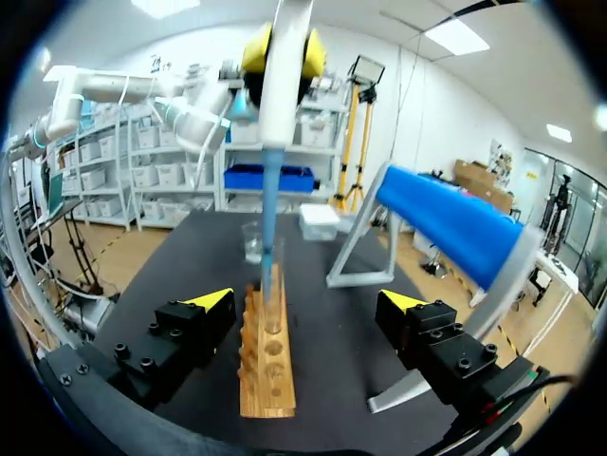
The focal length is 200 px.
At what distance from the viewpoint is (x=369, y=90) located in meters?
1.592

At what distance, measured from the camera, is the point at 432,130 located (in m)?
2.292

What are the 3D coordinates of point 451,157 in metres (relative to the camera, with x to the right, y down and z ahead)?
(2.328, -1.046, 2.498)

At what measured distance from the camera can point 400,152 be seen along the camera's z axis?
7.847 ft

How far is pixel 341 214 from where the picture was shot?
759mm

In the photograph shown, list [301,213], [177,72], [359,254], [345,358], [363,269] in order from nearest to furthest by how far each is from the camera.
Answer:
1. [345,358]
2. [363,269]
3. [359,254]
4. [301,213]
5. [177,72]

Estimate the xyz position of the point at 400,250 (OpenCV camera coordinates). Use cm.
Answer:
(108.5, 33.0, 214.9)

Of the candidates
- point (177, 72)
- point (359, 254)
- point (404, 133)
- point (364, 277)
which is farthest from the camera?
point (404, 133)

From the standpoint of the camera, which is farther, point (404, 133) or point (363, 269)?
point (404, 133)

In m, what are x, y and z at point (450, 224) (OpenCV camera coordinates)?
(0.156, 0.003, 0.180)

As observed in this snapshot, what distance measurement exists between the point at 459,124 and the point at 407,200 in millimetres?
3441

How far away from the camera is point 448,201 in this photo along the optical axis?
18.9cm

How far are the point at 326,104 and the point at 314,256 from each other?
1.590 meters

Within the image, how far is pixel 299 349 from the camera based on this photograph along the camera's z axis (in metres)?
0.274

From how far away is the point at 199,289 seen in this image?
1.189 ft

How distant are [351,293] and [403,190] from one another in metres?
0.246

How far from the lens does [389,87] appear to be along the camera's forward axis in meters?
2.001

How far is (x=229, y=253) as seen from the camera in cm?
49.9

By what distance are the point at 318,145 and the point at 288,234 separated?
1319 millimetres

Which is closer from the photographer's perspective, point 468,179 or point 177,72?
point 177,72

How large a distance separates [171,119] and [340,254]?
1.692 feet

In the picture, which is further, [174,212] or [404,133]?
[404,133]

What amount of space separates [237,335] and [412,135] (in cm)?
290.1
